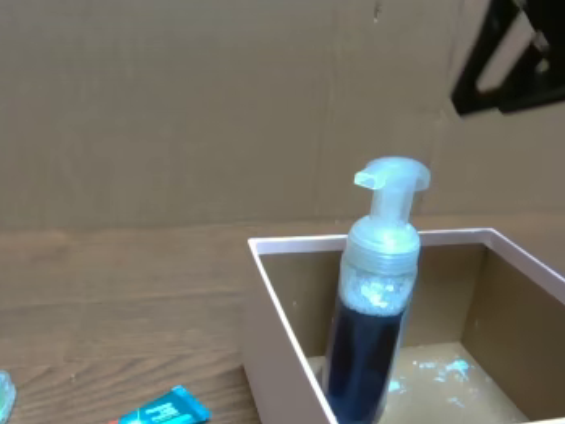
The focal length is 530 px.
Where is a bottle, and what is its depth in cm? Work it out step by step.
Location: (374, 301)
Opposite edges: (337, 289), (409, 300)
Apparent size = sqrt((409 - 337)^2 + (300 - 289)^2) = 73 px
Actual size: about 4.1 cm
Distance = focal length * actual size / apparent size = 530 * 4.1 / 73 = 29.8 cm
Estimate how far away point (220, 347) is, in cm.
41.4
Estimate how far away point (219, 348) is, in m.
0.41
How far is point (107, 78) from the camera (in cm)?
52.2
